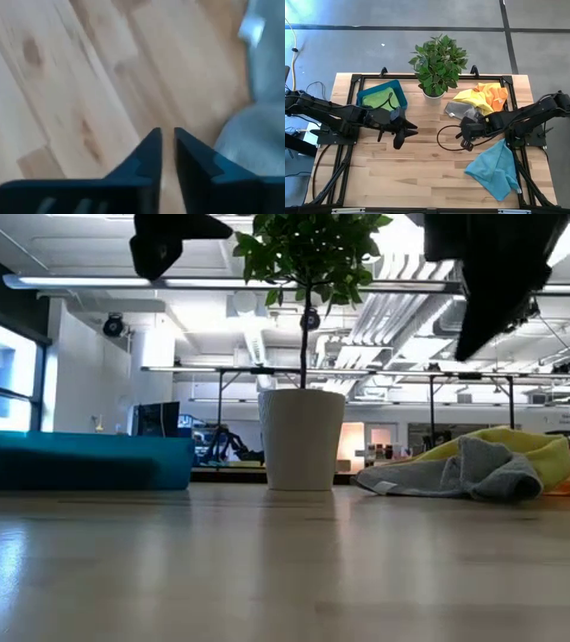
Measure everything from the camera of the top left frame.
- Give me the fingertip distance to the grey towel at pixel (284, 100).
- approx. 17.1 cm
